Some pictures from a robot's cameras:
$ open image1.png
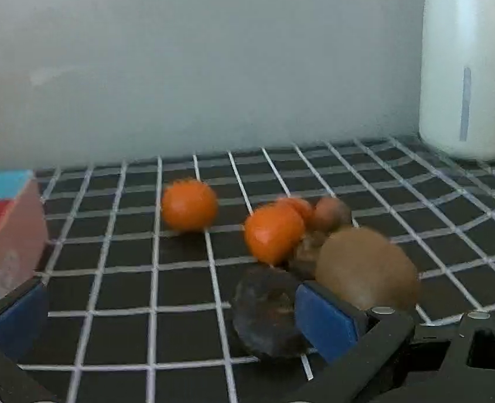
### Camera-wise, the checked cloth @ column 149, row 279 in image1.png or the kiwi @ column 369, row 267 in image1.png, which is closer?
The kiwi.

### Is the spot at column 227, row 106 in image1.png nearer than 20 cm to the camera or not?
No.

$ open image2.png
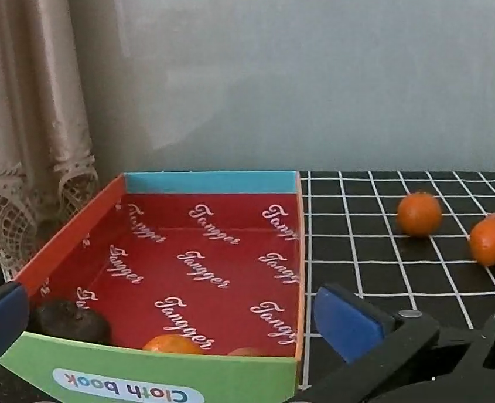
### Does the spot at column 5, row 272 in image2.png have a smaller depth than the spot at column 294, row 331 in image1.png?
No.

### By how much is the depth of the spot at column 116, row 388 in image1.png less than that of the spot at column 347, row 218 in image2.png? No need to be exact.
24 cm.

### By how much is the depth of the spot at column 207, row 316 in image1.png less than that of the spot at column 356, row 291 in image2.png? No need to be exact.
7 cm.

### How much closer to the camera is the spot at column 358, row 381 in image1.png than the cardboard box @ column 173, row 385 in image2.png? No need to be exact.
11 cm.

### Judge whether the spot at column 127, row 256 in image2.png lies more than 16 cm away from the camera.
Yes.

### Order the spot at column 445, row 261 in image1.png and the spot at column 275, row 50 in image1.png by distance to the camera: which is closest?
The spot at column 445, row 261 in image1.png.

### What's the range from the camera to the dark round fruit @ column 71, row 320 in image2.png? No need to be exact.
25 cm.

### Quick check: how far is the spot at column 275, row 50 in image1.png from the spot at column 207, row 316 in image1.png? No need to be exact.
35 cm.

